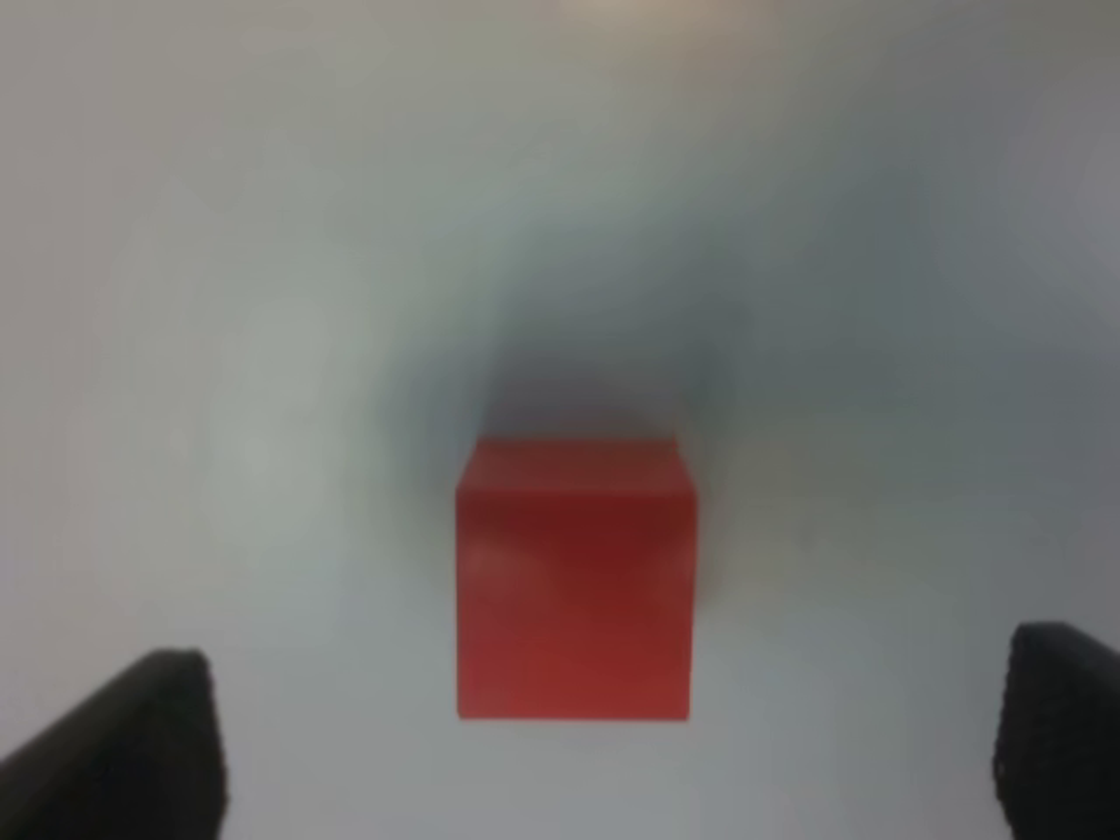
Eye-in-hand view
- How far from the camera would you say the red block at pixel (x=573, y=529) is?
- Roughly 17.2 cm.
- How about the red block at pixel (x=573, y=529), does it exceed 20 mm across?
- Yes.
